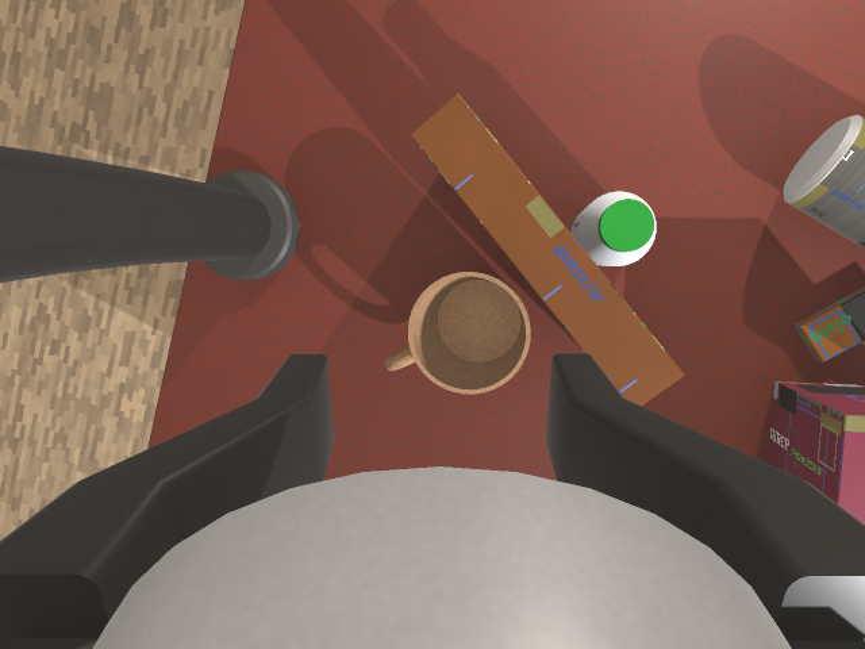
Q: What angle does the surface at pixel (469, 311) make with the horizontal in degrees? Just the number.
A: 0
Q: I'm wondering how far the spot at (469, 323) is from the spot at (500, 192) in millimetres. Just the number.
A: 161
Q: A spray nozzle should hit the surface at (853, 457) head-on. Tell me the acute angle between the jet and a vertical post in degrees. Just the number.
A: 0
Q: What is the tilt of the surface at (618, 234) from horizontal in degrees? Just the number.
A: 0
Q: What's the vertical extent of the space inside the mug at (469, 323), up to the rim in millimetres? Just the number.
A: 87
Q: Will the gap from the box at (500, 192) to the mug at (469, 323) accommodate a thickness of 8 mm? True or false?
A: true
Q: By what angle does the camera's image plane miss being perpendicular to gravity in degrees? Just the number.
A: 11
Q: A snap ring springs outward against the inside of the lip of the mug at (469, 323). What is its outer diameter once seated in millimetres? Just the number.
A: 76
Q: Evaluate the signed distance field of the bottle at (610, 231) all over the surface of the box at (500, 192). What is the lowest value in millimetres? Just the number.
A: 4
